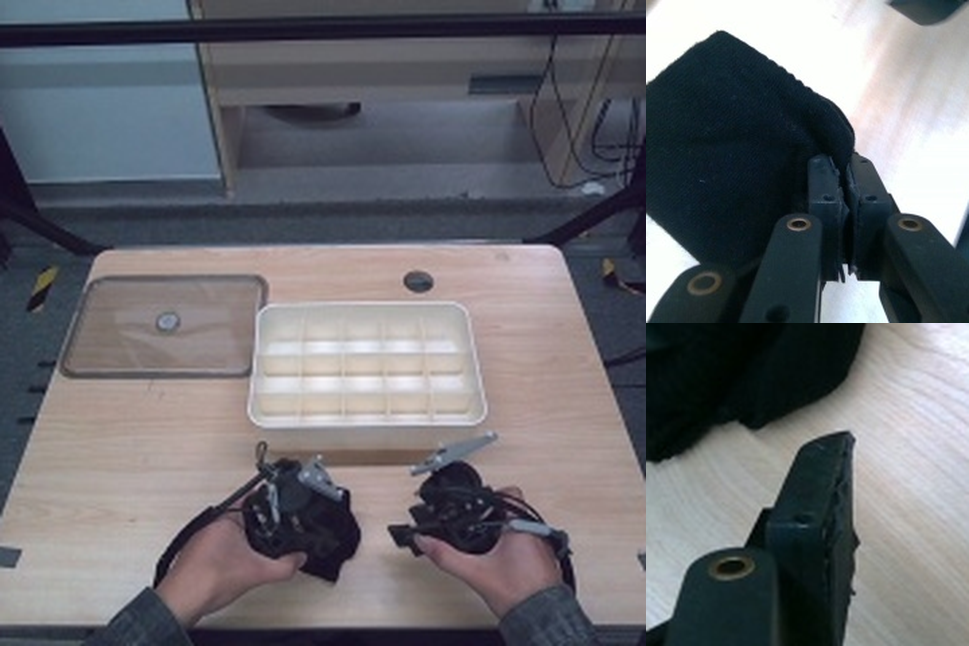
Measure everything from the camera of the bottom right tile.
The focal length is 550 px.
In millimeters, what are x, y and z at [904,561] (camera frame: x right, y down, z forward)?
(26, 20, 147)

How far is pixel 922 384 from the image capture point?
0.499ft

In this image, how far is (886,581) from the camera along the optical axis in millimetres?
148

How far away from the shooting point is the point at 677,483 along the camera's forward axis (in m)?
0.177

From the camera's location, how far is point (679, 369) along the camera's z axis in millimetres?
153

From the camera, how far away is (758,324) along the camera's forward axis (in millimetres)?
155

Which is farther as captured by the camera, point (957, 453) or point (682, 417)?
point (682, 417)

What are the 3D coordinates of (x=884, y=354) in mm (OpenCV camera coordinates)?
(23, -38, 158)

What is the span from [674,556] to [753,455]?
38 millimetres

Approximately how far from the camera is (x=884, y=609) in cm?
14.7

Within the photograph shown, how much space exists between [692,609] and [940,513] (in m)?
0.093

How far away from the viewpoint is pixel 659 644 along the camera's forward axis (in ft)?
0.223

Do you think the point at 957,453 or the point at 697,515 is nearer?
the point at 957,453

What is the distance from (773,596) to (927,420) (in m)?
0.097

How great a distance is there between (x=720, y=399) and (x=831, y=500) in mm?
95

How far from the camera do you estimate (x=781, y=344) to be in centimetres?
15.5

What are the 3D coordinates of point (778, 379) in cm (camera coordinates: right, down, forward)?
(-0.8, -3.0, 15.8)

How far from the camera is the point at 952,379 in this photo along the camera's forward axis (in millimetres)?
149

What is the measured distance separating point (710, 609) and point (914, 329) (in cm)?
11.6
